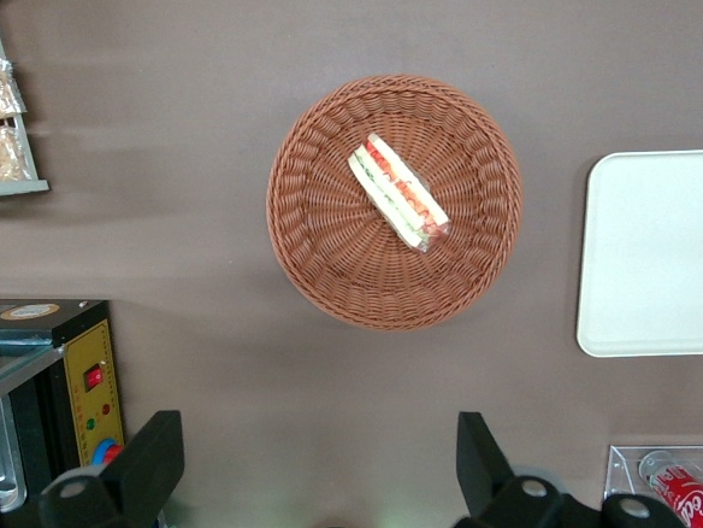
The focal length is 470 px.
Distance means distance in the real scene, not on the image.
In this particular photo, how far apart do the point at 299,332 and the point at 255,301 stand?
2.78 inches

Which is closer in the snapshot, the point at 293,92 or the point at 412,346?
the point at 293,92

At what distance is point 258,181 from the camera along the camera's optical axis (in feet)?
1.937

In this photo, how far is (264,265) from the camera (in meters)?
0.613

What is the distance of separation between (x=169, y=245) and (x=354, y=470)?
410 mm

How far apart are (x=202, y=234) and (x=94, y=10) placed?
288 millimetres

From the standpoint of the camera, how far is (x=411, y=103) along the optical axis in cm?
53.1

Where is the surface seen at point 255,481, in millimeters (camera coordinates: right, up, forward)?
(-141, -320, 683)

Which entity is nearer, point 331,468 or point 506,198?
point 506,198

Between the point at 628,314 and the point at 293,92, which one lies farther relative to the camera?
the point at 628,314

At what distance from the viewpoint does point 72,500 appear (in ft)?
0.329

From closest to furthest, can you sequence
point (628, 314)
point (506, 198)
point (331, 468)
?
point (506, 198) < point (628, 314) < point (331, 468)

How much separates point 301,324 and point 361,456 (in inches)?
8.48

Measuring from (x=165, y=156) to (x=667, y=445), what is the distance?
2.586 ft

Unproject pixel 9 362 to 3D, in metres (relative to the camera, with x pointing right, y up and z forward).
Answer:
(-0.369, -0.106, 0.504)

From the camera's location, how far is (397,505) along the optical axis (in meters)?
0.685

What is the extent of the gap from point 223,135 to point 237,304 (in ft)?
0.713

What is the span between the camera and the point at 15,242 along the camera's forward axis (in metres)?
0.618

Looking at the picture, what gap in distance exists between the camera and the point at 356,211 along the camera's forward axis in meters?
0.581

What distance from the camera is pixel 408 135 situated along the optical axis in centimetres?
56.0

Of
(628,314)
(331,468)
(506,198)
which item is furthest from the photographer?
(331,468)

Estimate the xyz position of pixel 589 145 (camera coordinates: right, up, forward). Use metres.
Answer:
(0.291, 0.145, 0.566)

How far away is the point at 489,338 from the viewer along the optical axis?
0.624m
